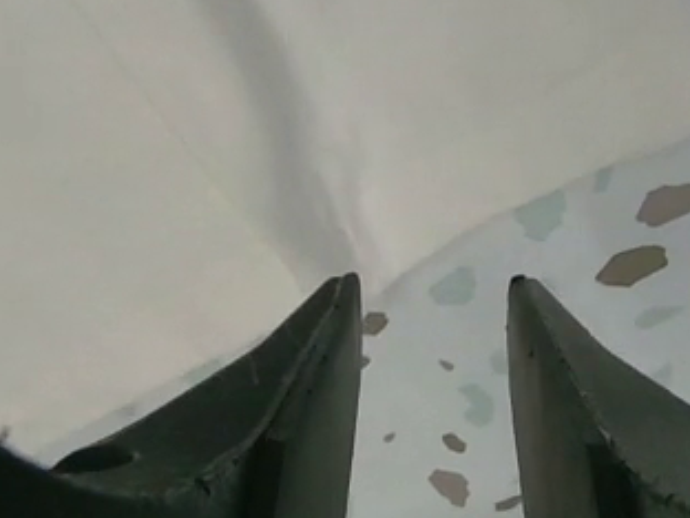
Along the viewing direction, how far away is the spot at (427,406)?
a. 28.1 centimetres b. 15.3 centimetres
a
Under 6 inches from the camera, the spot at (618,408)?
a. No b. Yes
b
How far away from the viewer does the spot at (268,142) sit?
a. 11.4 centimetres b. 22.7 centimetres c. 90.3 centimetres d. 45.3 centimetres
b
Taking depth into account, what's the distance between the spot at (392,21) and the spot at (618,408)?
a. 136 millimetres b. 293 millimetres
a
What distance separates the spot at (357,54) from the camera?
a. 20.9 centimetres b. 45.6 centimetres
a
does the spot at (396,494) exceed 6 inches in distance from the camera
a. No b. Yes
b
